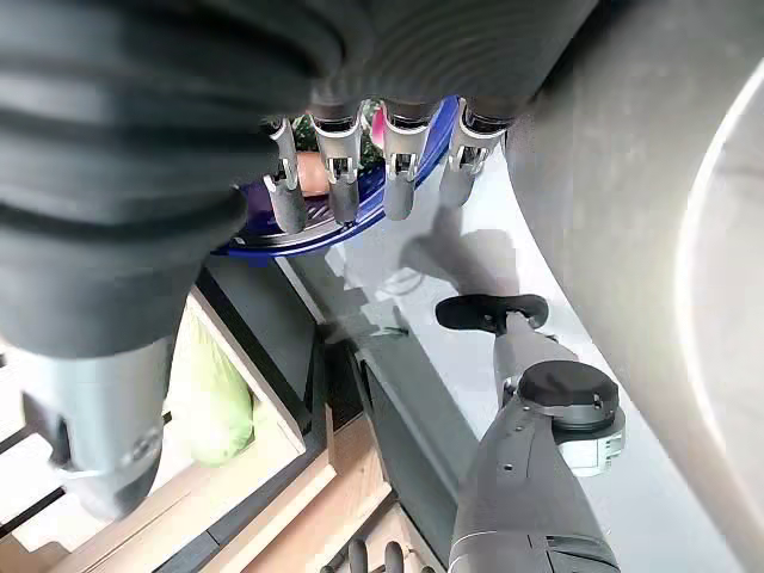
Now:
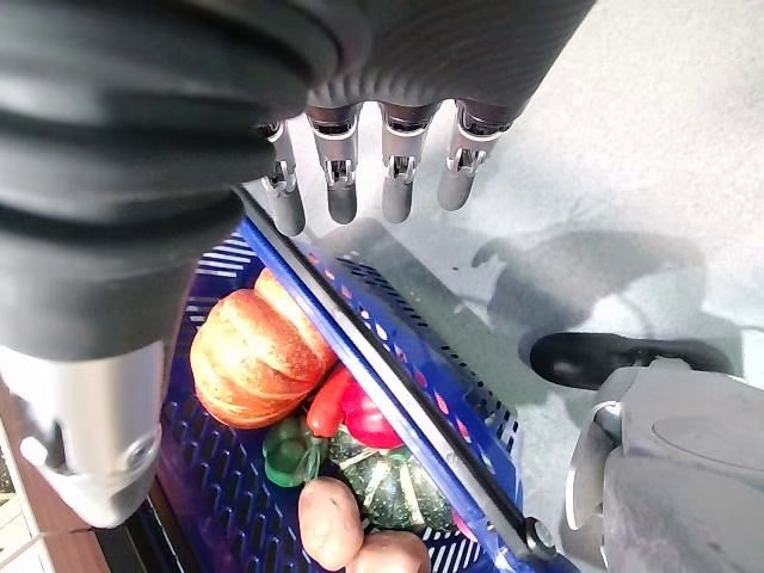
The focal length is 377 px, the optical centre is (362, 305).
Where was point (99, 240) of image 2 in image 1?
on the gripper
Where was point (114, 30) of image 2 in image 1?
on the gripper
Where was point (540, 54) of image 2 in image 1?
on the gripper
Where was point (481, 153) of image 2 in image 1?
on the gripper
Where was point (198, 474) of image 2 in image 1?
hidden
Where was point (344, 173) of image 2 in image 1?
on the gripper
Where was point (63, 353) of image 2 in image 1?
on the gripper
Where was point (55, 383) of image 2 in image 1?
on the gripper
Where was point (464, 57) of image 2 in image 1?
on the gripper
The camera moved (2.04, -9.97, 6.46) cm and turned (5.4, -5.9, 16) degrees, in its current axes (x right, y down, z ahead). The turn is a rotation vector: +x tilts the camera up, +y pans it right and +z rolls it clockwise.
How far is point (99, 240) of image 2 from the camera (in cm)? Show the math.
In image 1: it moves with the camera, so can't triangulate
Depth ≈ 4.5 cm
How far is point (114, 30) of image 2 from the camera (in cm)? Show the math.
In image 1: it moves with the camera, so can't triangulate
Depth ≈ 3.5 cm
